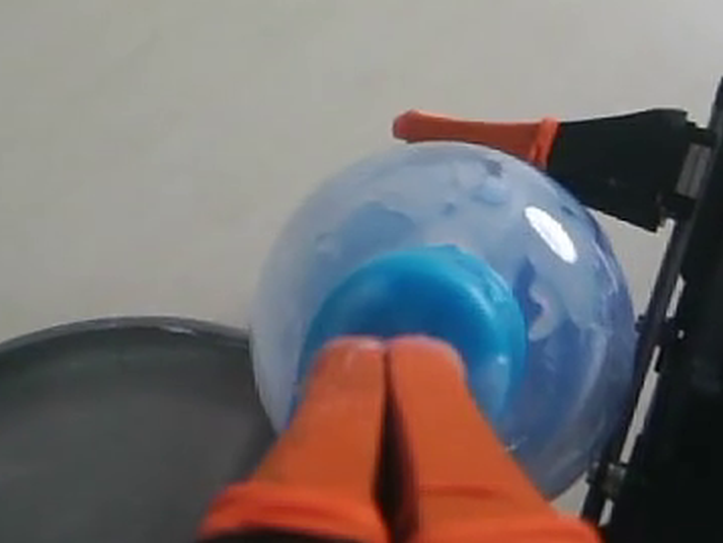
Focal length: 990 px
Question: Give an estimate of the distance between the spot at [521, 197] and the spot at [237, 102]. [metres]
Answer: It's about 0.226 m.

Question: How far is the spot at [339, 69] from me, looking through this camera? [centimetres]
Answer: It's roughly 41.1 cm from the lens.

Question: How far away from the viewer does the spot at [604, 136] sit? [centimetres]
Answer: The spot at [604, 136] sits about 23.1 cm away.

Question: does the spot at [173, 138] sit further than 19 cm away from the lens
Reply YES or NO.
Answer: YES.

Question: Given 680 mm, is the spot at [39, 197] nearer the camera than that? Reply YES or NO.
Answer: YES.

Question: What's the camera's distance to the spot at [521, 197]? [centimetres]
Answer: The depth is 19.9 cm.

